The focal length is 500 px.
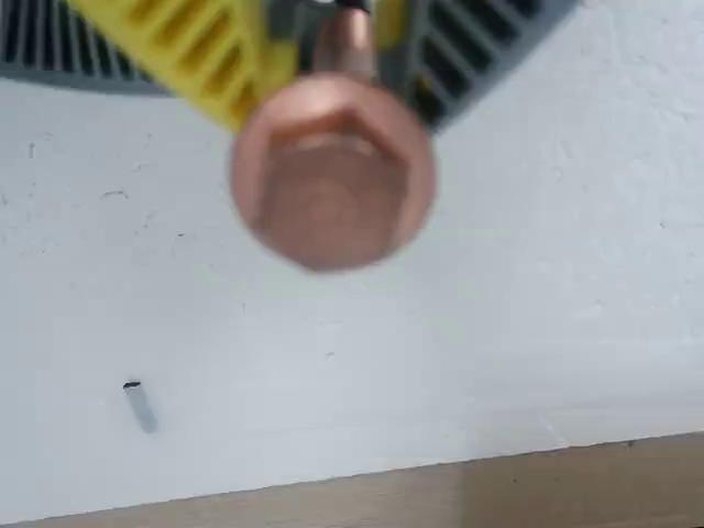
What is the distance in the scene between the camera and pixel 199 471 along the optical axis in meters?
0.30

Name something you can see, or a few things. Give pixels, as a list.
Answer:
- bolt (329, 175)
